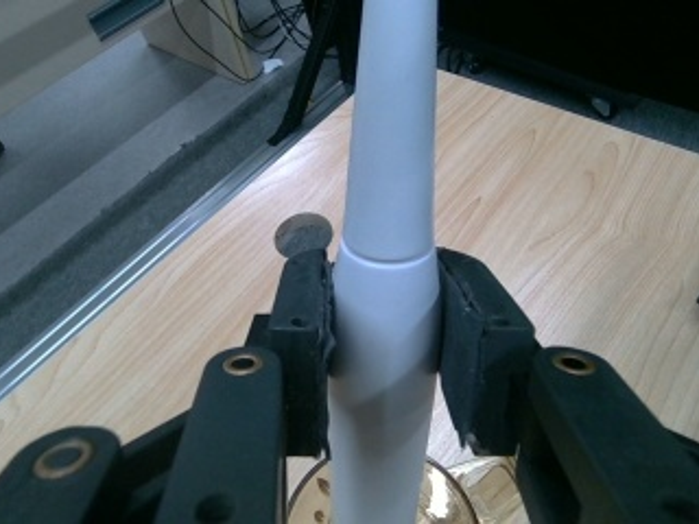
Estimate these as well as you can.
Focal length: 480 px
The distance between the lens and the white toothbrush handle near <385, 252> is 3.4 inches.
The distance between the lens and pixel <247, 274> is 14.9 inches.
The distance between the lens and pixel <51, 188> is 53.8 inches.
The distance between the lens and pixel <153, 350> is 13.7 inches.
The distance between the lens and pixel <55, 53> is 43.0 inches.
The distance between the lens and pixel <228, 188> is 49.6 inches.
From the look of it, pixel <173, 97> is 61.4 inches from the camera.
The camera depth at pixel <134, 73> is 66.0 inches.
